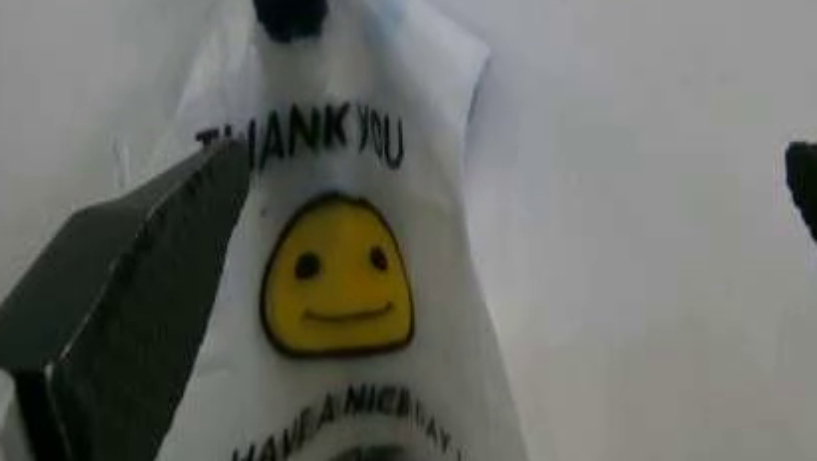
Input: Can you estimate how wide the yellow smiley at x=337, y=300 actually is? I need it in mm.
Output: 91 millimetres
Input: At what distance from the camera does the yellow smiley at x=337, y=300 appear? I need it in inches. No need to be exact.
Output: 17 inches
